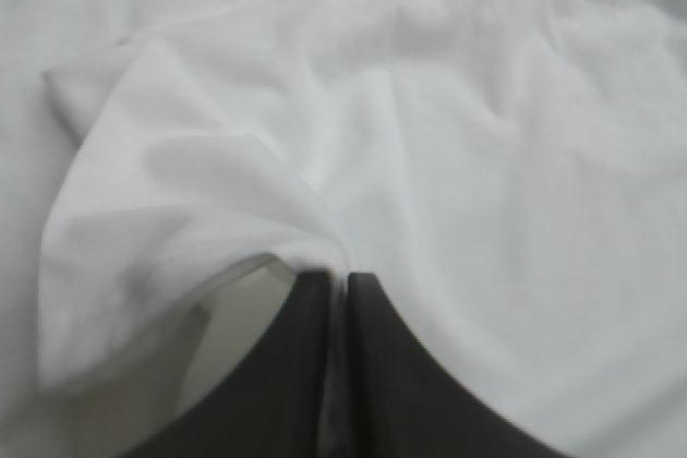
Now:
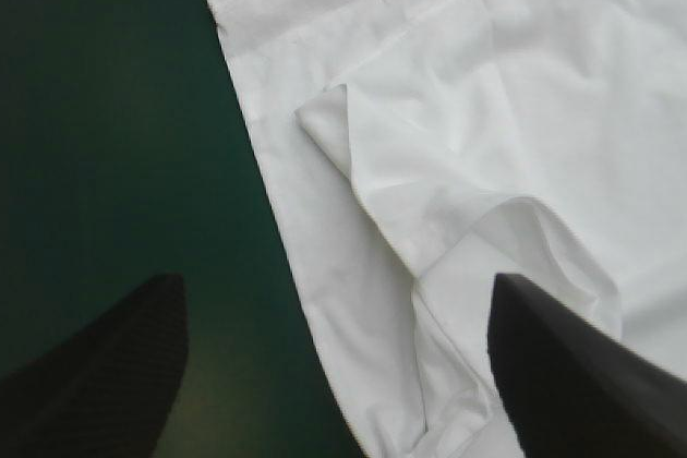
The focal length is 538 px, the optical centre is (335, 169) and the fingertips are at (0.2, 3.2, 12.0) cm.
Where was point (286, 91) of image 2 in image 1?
[49, 30]
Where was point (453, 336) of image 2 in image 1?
out of view
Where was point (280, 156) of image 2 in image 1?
[6, 140]
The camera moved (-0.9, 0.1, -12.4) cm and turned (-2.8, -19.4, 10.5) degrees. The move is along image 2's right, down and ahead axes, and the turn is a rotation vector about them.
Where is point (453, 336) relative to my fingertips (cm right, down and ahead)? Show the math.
Match in image 1: out of view, so can't triangulate
Estimated depth ≈ 28.3 cm
Right of the camera = (x - centre x) × depth / focal length = (453 - 335) × 28.3 / 538 = 6.2 cm
Down from the camera = (y - centre y) × depth / focal length = (336 - 169) × 28.3 / 538 = 8.8 cm
Offset = (right, down, depth) - fingertips = (6.2, 8.8, 28.3) - (0.2, 3.2, 12.0) = (6.0, 5.6, 16.3) cm
Is that point where the fingertips would close? no
